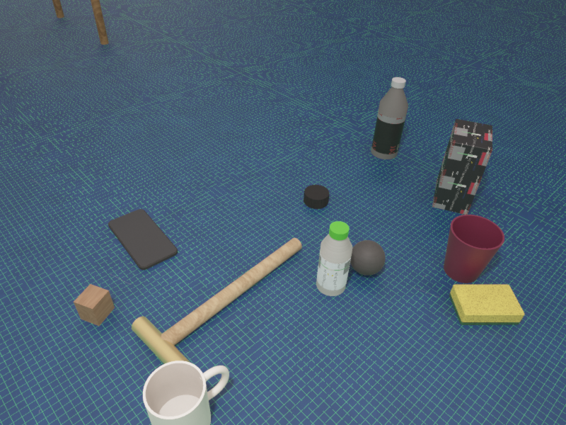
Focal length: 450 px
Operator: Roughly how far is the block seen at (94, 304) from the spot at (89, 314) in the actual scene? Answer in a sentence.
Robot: Measured point to point, the block seen at (94, 304) and the spot at (89, 314) are 2.3 centimetres apart.
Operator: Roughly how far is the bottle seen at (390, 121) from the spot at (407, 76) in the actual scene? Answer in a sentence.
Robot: Measured point to point, the bottle seen at (390, 121) and the spot at (407, 76) are 53.5 centimetres apart.
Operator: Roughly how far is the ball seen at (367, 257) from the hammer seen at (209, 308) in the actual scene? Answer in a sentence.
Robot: Measured point to point, the ball seen at (367, 257) and the hammer seen at (209, 308) are 27.5 centimetres apart.
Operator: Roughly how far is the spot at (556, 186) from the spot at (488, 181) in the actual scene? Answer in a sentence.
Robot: Measured point to point, the spot at (556, 186) and the spot at (488, 181) are 15.2 centimetres apart.
